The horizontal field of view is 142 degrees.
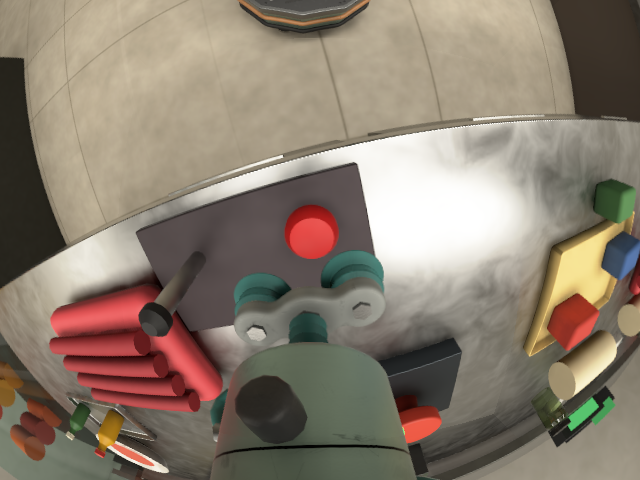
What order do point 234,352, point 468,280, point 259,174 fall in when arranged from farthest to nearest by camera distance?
point 234,352
point 468,280
point 259,174

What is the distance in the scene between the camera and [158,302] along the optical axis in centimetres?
14.7

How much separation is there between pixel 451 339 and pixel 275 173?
301mm

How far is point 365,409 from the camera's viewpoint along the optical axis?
1.87 inches

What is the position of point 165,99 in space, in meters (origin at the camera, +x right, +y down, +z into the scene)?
(-0.689, -0.626, 0.884)

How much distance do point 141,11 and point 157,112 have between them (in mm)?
591

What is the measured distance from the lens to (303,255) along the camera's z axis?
0.202 meters

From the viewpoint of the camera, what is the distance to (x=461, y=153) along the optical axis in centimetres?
20.7

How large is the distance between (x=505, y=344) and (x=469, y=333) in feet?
0.370

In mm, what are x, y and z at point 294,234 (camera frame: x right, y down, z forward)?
(-19, -4, 194)

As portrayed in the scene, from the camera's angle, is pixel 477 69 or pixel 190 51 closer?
pixel 190 51

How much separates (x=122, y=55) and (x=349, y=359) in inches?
59.25

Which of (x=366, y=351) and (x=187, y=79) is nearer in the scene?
(x=366, y=351)

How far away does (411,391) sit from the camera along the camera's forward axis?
301 mm

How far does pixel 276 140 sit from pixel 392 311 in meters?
0.920

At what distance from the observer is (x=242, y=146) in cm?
100.5

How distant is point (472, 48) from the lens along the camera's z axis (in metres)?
0.837

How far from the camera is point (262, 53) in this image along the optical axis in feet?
2.782

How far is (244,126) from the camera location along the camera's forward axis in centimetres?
97.1

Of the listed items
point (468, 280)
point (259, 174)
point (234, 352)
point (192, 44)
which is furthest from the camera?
point (192, 44)

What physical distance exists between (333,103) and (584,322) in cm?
106.2

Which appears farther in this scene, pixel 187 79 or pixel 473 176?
pixel 187 79

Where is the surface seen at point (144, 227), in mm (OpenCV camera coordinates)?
(-172, -12, 211)
